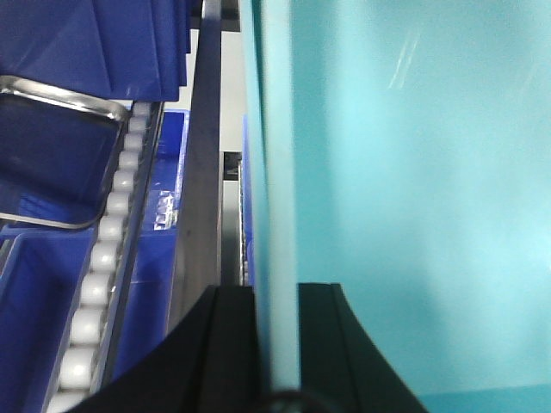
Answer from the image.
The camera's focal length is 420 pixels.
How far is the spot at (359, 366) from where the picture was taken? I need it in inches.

about 3.1in

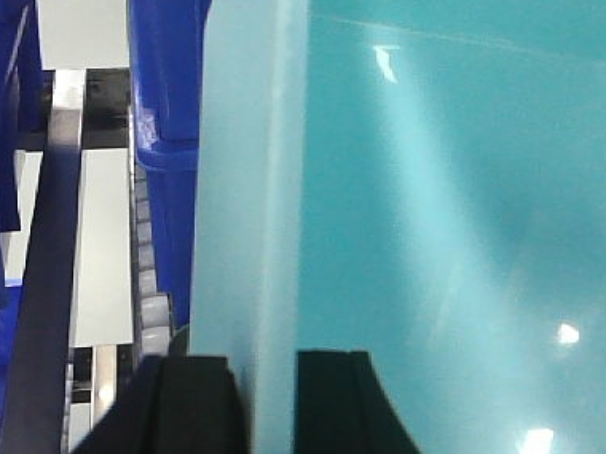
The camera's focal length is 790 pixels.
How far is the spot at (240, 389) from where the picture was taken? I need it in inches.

about 4.1in

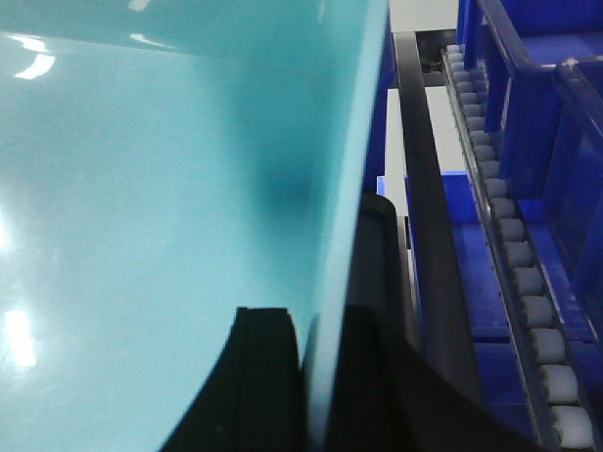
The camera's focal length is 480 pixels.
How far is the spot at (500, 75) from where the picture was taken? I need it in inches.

about 21.2in

